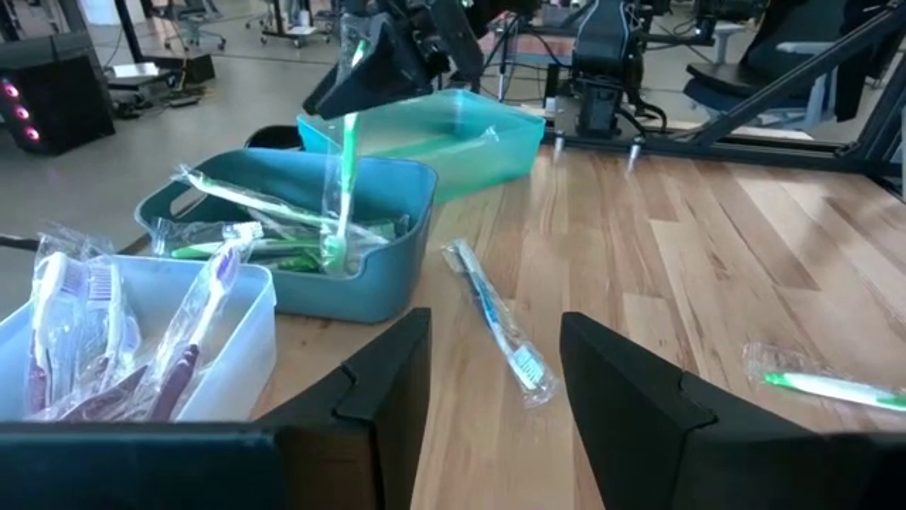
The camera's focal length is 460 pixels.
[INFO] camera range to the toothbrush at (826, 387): 30.2 cm
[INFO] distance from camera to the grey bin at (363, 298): 32.2 cm
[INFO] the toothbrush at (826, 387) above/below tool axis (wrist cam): down by 12.8 cm
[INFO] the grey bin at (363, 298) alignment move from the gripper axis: left by 7.6 cm, down by 8.1 cm
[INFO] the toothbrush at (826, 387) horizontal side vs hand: right
